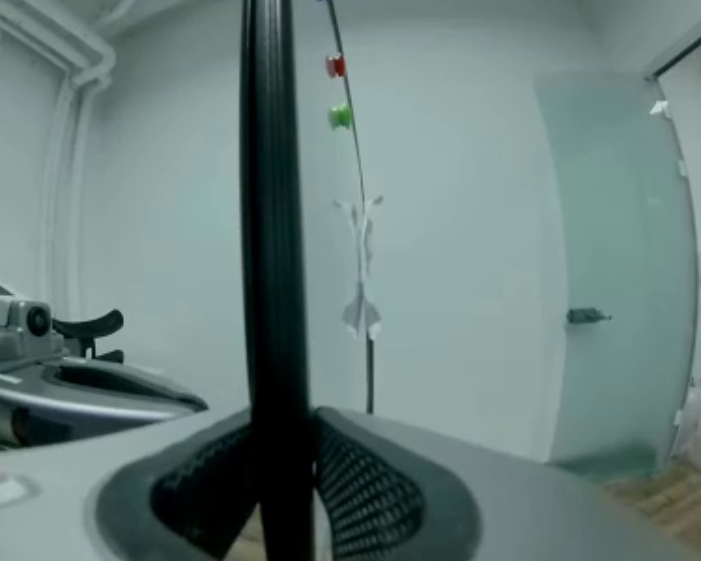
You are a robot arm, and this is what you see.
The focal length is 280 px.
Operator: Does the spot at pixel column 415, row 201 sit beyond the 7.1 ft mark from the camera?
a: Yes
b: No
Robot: b
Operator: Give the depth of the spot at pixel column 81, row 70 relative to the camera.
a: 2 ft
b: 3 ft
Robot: b
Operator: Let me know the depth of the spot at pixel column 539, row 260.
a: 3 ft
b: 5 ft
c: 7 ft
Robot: b
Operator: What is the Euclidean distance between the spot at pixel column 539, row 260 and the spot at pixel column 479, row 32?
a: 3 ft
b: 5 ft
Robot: b
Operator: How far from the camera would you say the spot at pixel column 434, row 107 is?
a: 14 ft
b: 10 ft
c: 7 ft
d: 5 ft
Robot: d
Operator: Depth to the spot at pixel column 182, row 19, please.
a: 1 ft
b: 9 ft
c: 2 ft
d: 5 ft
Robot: d
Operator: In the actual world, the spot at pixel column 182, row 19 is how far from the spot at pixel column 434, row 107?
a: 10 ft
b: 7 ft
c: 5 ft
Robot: b
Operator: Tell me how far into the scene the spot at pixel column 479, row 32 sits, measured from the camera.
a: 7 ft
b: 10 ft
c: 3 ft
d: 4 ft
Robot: d
